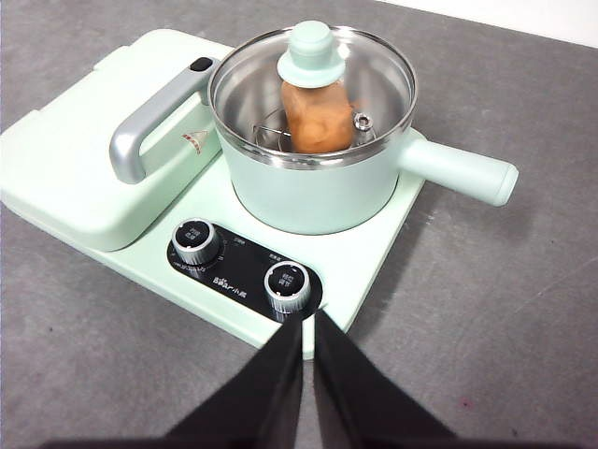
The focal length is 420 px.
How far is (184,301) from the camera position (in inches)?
12.63

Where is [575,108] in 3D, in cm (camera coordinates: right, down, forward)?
(32.5, -13.8, 51.2)

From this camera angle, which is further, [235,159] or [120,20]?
[120,20]

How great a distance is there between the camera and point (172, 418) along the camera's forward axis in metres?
0.323

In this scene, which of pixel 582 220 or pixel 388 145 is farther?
pixel 582 220

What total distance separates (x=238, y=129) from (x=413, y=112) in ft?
0.449

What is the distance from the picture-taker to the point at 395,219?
1.173ft

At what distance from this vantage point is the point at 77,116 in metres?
0.395

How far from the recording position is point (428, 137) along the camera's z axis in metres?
0.492

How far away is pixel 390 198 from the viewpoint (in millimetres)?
369

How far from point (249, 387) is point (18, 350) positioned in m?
0.370

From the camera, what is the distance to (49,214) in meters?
0.339

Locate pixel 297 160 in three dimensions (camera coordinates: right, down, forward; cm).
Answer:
(-0.6, -4.2, 28.1)

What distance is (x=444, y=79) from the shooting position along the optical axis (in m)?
0.556

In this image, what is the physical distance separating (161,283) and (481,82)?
0.466m

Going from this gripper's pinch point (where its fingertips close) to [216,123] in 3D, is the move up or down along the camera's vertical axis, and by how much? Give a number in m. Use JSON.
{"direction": "up", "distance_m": 0.102}

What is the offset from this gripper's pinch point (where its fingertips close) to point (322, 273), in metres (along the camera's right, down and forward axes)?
(0.012, 0.010, 0.206)

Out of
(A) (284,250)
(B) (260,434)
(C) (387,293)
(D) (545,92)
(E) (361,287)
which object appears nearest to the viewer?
(B) (260,434)

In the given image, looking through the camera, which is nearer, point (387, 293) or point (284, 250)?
point (284, 250)

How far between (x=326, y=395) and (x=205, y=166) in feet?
1.075

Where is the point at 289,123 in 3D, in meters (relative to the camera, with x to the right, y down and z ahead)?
(-0.014, -0.082, 0.344)

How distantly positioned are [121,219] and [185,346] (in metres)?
0.118

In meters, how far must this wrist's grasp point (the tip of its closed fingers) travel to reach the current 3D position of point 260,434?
0.057

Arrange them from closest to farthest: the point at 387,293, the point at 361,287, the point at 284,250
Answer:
the point at 361,287, the point at 284,250, the point at 387,293

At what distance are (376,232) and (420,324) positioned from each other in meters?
0.088

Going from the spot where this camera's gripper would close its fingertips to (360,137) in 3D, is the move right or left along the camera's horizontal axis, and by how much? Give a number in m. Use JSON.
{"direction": "right", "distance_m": 0.042}

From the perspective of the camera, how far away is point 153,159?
34.6 centimetres
